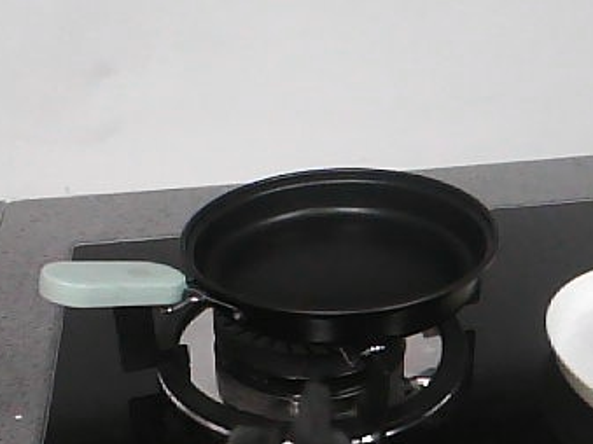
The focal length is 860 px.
From where this photo was taken, how far away is the light green handle?
(A) 0.12 meters
(B) 0.21 meters
(C) 0.36 meters
C
How far is the light green handle at pixel column 107, row 282 located from the frying pan at pixel column 340, row 249?
(A) 0.06 meters
(B) 0.17 meters
(C) 0.03 meters
(D) 0.10 meters
B
How long is the light green handle physically?
(A) 0.04 meters
(B) 0.06 meters
B
